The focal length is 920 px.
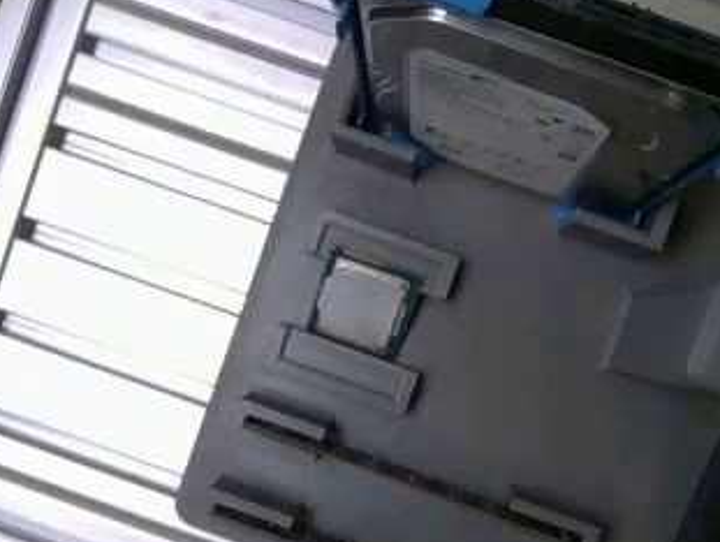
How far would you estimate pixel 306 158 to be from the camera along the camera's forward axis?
0.368 m

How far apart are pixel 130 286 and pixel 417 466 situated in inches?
5.40

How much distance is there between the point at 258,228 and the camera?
0.373 m

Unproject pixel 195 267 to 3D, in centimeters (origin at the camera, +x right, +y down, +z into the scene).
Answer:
(-6.6, -0.1, 37.5)

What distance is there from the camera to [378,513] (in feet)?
1.169

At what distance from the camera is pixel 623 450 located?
1.158 ft

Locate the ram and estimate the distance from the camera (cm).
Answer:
[415,485], 35.3 cm

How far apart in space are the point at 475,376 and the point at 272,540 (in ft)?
0.333

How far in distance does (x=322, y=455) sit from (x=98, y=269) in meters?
0.122

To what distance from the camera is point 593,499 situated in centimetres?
35.2

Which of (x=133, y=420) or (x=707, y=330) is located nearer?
(x=707, y=330)

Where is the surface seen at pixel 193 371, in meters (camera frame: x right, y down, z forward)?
(-0.067, 0.041, 0.372)

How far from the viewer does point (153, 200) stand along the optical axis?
37.8cm

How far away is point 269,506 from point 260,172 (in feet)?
0.434

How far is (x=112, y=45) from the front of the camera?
0.383 meters

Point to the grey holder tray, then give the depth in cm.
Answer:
[577,438], 35.4 cm

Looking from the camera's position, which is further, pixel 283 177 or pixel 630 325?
pixel 283 177

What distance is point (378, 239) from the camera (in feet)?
1.166
